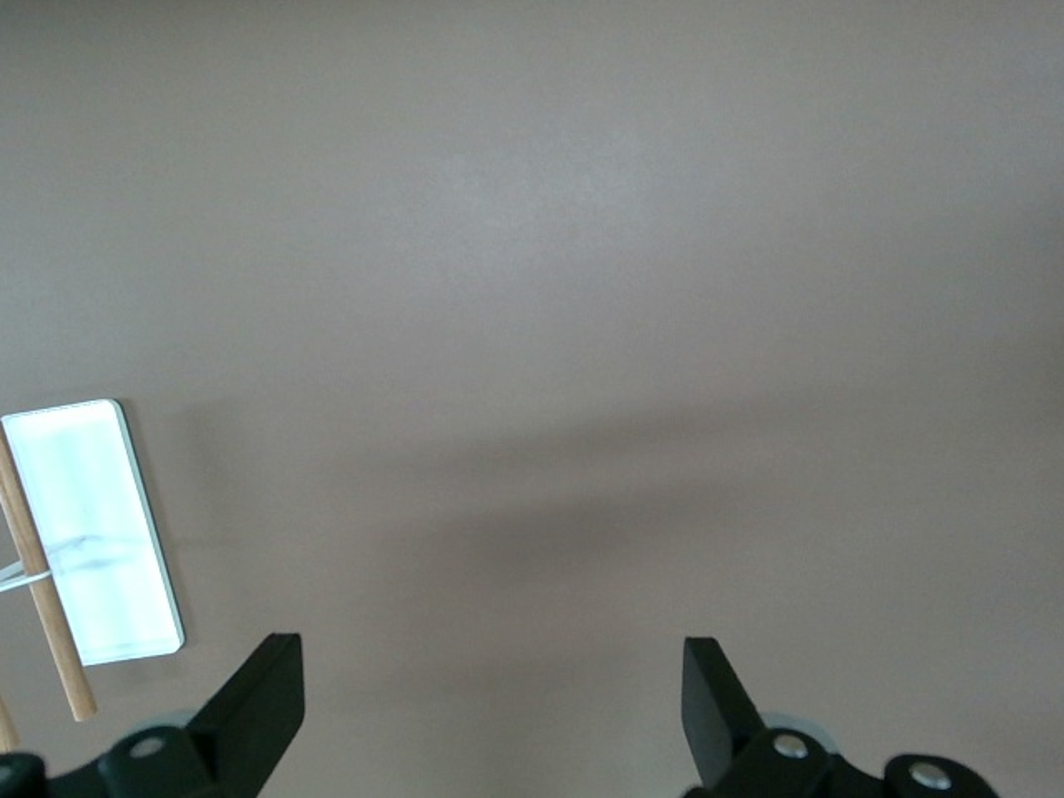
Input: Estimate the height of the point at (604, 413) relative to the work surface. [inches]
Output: ~0 inches
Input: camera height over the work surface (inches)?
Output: ~21 inches
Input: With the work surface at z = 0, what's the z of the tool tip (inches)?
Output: ~15 inches
